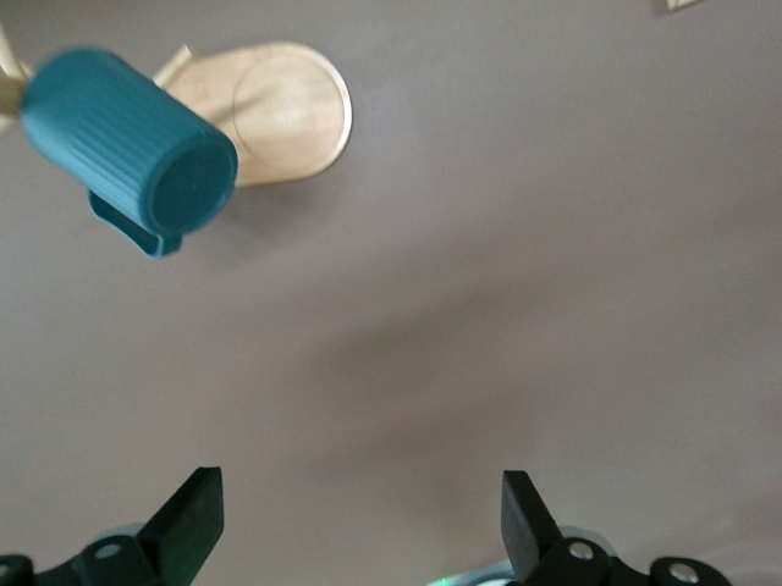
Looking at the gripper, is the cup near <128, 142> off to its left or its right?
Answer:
left
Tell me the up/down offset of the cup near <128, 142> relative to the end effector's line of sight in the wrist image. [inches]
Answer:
5.6 in up
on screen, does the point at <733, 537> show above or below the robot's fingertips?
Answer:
below
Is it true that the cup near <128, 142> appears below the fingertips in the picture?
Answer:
no
